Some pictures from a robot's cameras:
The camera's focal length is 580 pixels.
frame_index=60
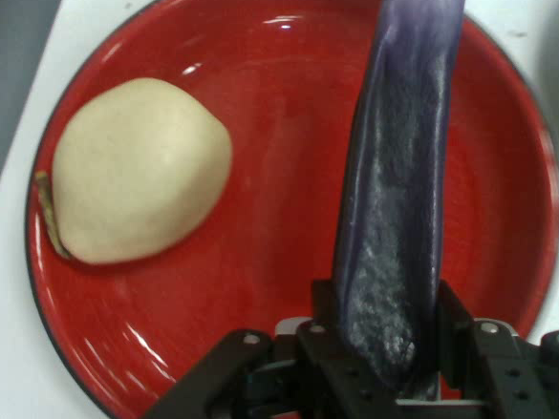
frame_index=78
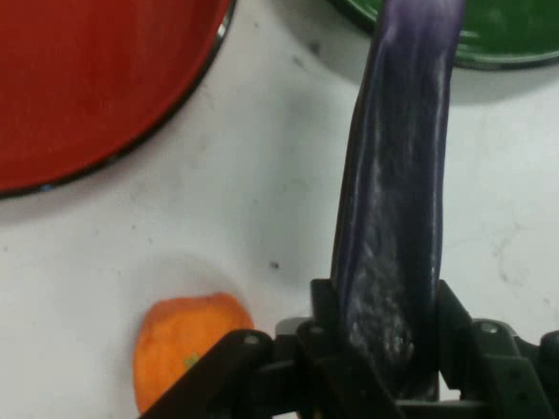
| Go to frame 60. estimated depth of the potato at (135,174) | 24.1 cm |
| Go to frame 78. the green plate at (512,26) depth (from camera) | 29.9 cm |
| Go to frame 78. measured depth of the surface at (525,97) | 30.5 cm |
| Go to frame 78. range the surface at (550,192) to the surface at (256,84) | 16.3 cm |
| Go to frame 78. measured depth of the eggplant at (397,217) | 17.2 cm |
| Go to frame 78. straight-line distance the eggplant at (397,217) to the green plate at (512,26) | 18.0 cm |
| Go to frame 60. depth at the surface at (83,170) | 24.4 cm |
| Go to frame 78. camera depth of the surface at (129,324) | 29.5 cm |
